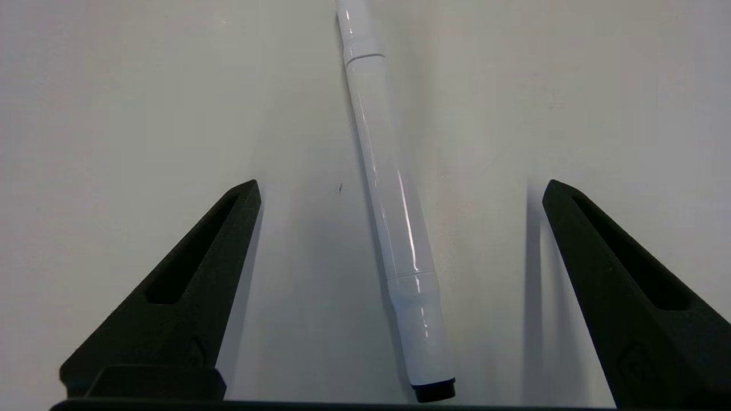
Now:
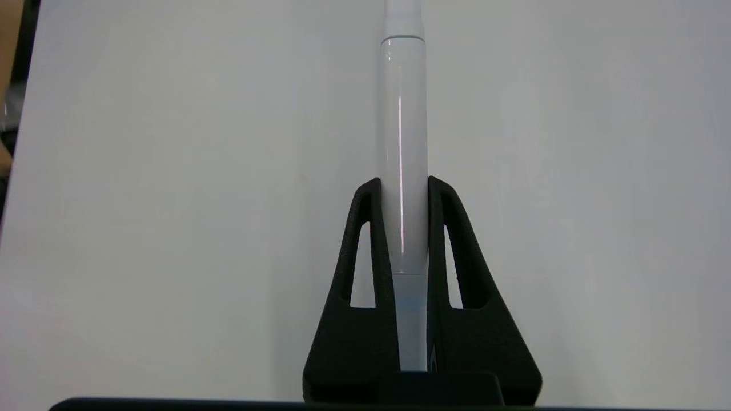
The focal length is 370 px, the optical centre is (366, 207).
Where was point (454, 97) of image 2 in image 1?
[559, 135]
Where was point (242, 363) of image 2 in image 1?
out of view
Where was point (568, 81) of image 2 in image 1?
[711, 162]
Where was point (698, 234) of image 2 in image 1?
out of view
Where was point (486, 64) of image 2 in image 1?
[609, 105]
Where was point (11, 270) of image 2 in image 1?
out of view
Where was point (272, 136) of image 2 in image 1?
[301, 108]
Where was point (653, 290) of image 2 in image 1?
out of view
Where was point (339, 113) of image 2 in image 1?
[402, 106]
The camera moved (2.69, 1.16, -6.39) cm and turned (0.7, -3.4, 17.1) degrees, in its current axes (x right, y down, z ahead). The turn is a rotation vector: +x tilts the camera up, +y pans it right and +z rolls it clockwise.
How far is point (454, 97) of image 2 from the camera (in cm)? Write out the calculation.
Same point in image 1: (559, 135)
Lens distortion: small
Corrected for the turn = (559, 135) rotated by (-0.7, 3.4, -17.1) degrees = (556, 79)
Disparity in x = 556 - 454 = 102 px
Pixels from centre = 556 - 366 = 190 px
Depth = (focal length * move right - pixels from centre * move ahead) / disparity = (370 * 2.69 - 190 * (-6.39)) / 102 = (995.3 - (-1214.1)) / 102 = 2209.4 / 102 = 21.7 cm
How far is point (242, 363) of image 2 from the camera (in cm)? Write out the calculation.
Same point in image 1: out of view, so can't triangulate
Depth ~ 18.1 cm
